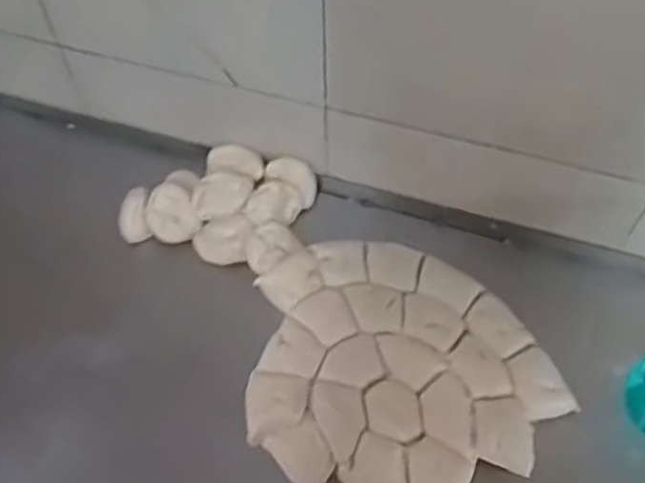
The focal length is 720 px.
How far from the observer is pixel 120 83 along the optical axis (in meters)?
0.739

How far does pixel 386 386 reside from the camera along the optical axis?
653 millimetres

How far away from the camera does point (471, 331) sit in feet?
2.230

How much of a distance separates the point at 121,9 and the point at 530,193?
43.5cm

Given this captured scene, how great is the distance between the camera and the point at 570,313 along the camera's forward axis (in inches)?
29.34

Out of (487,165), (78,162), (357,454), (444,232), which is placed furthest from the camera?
(78,162)

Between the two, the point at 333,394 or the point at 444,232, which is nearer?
the point at 333,394

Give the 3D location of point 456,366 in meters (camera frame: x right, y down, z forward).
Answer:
(0.119, 0.112, 0.658)

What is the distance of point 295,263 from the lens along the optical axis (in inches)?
27.97

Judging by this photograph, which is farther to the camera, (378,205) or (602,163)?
(378,205)

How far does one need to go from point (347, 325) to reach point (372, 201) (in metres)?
0.155

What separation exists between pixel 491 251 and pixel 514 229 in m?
0.037

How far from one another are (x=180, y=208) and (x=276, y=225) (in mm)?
104

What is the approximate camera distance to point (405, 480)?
604 millimetres

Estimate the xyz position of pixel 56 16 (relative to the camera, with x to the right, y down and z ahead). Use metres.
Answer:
(-0.268, -0.227, 0.695)

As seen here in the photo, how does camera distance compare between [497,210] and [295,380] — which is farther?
[497,210]

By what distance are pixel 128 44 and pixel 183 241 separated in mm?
210

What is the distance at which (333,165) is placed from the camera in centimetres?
74.6

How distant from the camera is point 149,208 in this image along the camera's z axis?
74.1 cm

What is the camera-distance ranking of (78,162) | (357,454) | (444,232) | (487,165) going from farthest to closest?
1. (78,162)
2. (444,232)
3. (487,165)
4. (357,454)

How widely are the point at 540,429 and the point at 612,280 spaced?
0.176m

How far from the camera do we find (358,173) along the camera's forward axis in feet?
2.430

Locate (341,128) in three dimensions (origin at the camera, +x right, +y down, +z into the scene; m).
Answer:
(0.018, -0.111, 0.700)
